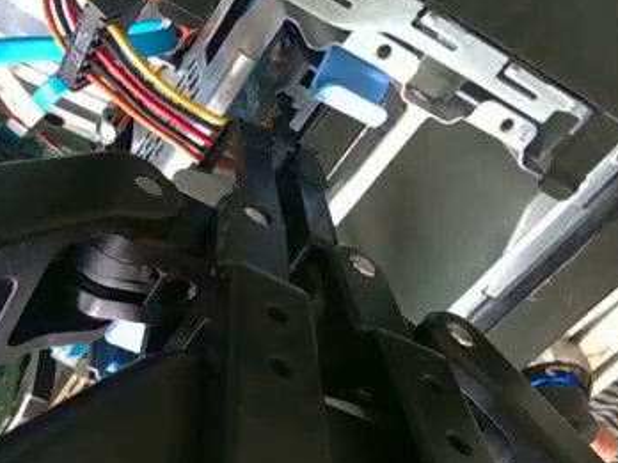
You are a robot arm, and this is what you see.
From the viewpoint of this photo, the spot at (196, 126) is 152 mm away.
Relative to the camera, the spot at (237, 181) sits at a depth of 130 mm.
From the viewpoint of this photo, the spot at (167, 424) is 76 mm away.
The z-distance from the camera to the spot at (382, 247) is 261 mm.
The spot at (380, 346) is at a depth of 100 mm.
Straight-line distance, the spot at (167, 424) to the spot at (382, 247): 191 mm.
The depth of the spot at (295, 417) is 76 mm.
